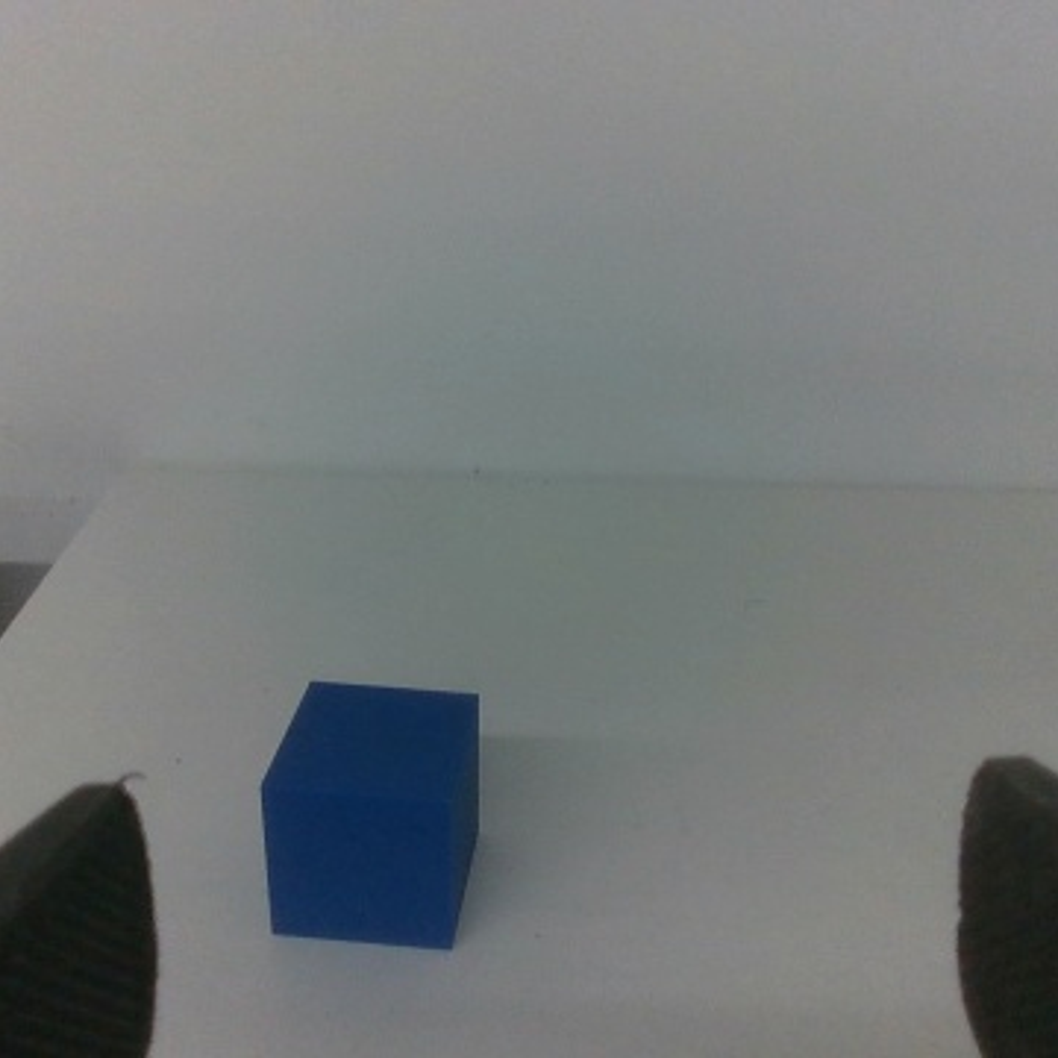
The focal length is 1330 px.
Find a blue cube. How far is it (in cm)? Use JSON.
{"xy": [371, 783], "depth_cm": 34.4}
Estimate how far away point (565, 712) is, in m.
0.466
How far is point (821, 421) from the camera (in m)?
0.629
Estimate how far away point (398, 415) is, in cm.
63.7
